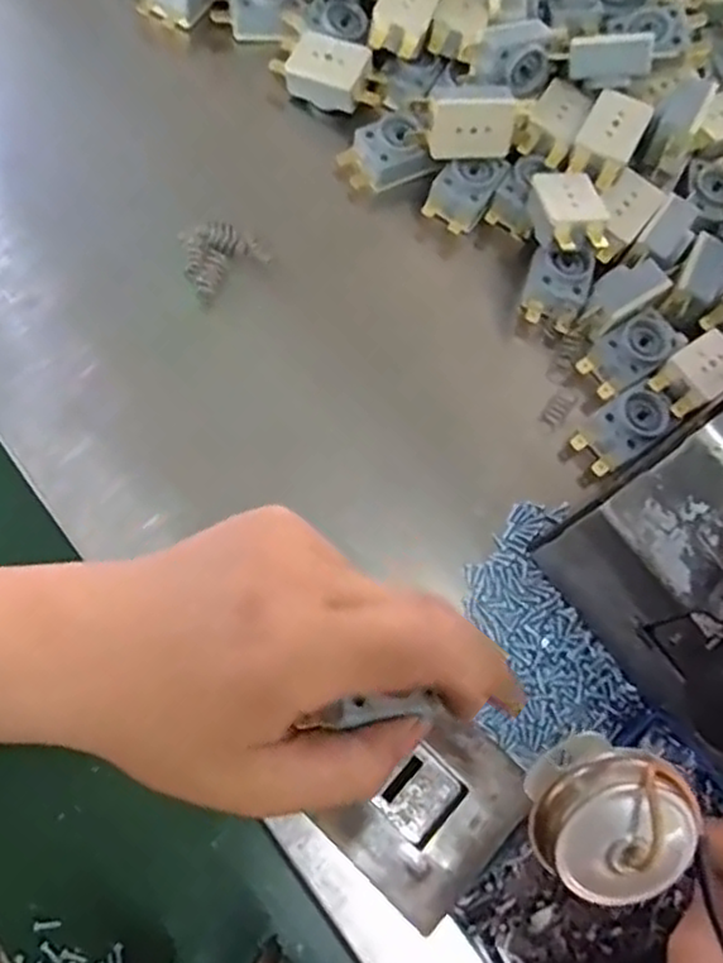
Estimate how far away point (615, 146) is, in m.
0.356
